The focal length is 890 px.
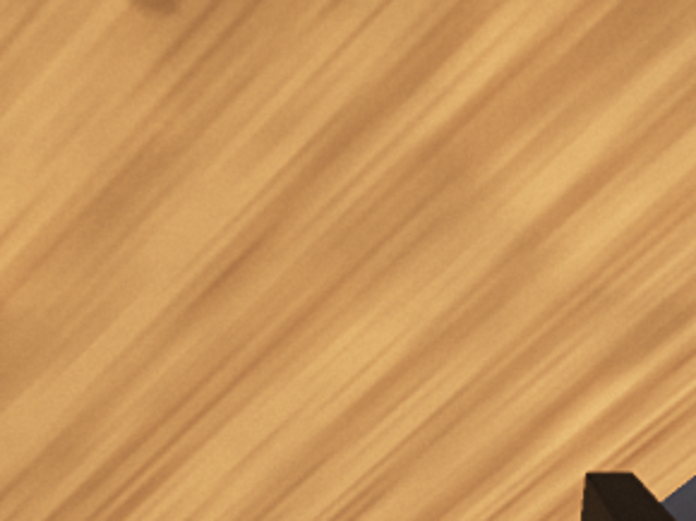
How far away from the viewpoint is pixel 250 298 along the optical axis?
176 millimetres

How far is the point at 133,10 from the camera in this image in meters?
0.149

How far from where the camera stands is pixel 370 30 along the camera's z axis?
0.157 m

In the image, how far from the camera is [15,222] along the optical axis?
0.532 ft

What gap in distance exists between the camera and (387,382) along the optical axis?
190mm

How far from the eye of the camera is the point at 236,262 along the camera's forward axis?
0.566 ft

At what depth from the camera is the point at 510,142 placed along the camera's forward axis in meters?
0.170

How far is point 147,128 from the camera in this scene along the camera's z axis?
0.519ft

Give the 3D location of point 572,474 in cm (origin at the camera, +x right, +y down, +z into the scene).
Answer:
(5.0, 4.8, 20.8)

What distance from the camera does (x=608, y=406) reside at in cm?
20.1
